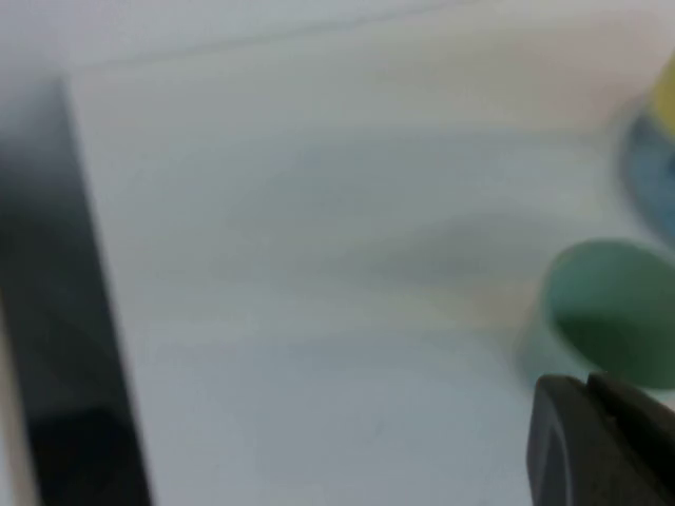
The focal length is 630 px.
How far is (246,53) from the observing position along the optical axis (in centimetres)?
51.2

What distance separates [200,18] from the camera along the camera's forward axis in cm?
49.6

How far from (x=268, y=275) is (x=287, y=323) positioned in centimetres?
3.6

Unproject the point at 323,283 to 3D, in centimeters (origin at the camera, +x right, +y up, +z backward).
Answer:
(-1.0, -1.8, -40.1)

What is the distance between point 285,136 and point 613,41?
0.961 feet

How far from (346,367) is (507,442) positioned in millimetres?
98

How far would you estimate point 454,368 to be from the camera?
37.1 centimetres

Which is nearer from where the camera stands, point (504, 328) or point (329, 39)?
point (504, 328)

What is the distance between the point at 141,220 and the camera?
1.393 feet

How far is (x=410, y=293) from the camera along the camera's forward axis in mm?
397

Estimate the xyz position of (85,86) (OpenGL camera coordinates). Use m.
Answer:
(-0.194, 0.129, -0.488)

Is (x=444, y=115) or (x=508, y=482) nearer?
(x=508, y=482)

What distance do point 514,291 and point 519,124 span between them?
5.84 inches

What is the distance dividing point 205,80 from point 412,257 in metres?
0.22

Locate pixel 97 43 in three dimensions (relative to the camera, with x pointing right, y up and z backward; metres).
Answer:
(-0.185, 0.162, -0.488)

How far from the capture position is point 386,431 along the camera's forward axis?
1.148 ft

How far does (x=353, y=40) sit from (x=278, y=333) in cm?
27.0

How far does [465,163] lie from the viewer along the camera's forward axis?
18.00 inches

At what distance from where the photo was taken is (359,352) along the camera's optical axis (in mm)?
375

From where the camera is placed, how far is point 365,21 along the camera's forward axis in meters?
0.53

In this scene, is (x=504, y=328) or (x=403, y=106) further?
(x=403, y=106)
